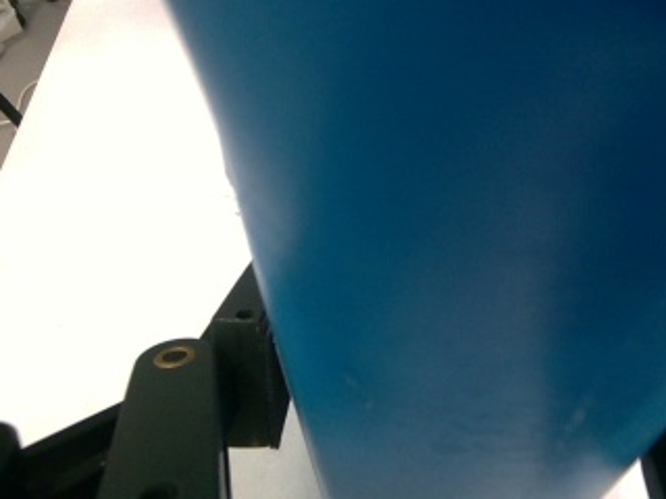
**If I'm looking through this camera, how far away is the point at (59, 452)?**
6.9cm.

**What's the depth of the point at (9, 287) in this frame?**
20.2cm.

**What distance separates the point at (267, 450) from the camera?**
15.0cm.

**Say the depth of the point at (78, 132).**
27.7cm.

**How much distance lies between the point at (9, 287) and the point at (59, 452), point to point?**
16.5cm.

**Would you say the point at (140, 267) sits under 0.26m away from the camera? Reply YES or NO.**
YES.

